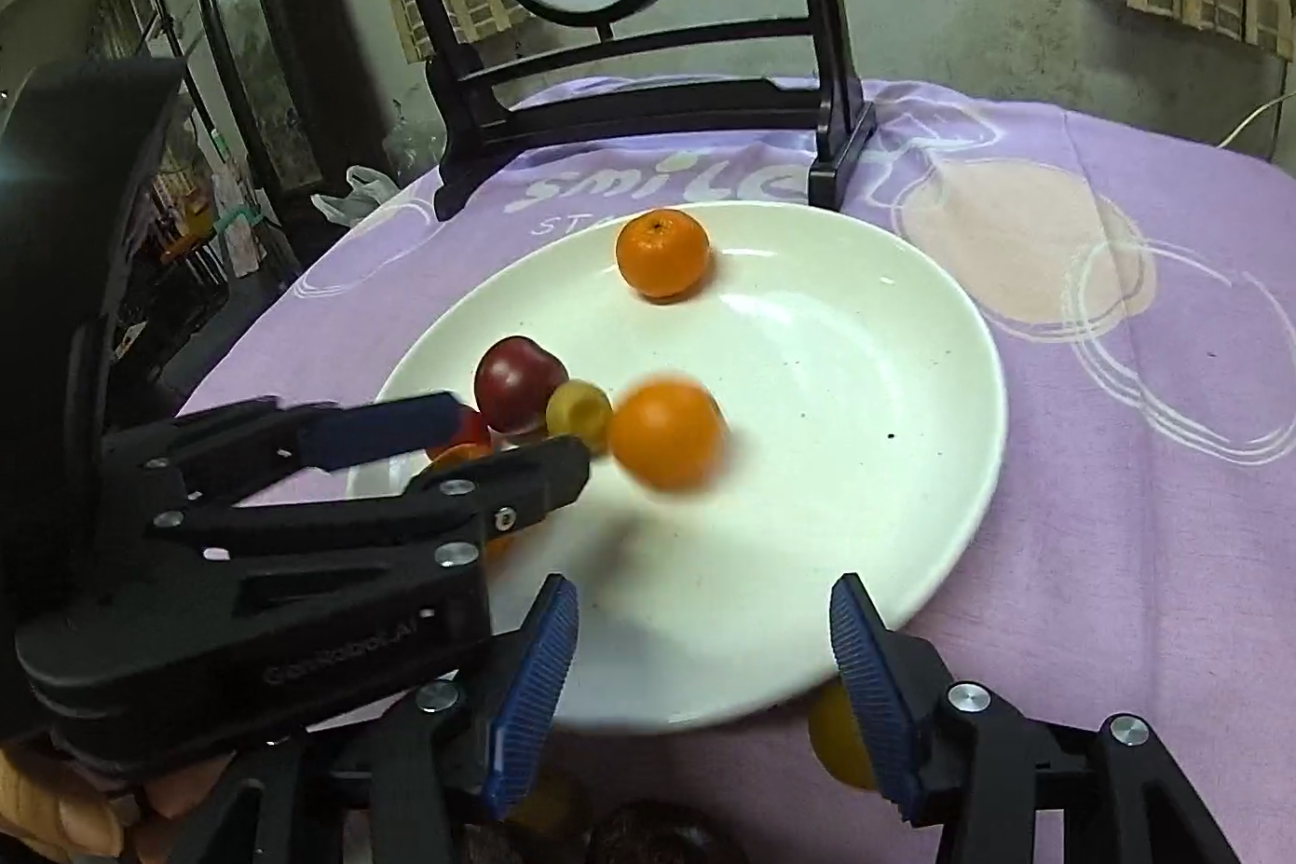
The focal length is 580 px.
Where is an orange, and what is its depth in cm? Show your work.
Pixel: (663, 250)
Edge pixels: (619, 270), (707, 236)
Size in the image = √((707 − 619)² + (270 − 236)²) = 94 px
Actual size ≈ 4.5 cm
Depth = focal length × actual size / size in the image = 580 × 4.5 / 94 = 27.8 cm
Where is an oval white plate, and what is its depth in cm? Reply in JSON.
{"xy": [850, 367], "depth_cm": 22.5}
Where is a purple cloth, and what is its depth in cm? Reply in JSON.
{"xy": [1192, 439], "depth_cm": 16.6}
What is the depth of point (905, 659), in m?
0.087
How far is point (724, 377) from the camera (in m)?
0.238
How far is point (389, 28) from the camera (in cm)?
101.8
